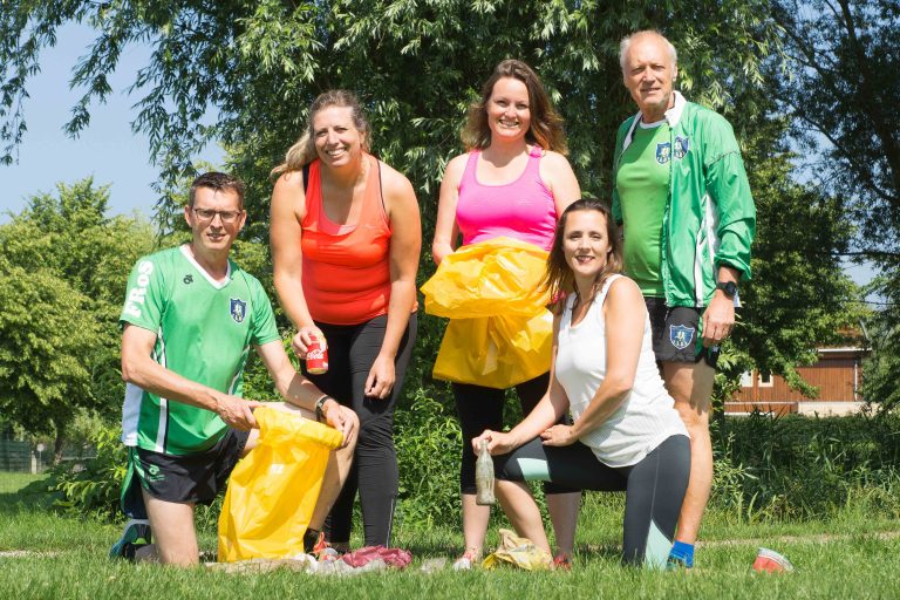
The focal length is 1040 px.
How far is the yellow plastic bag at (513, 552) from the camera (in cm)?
471.5
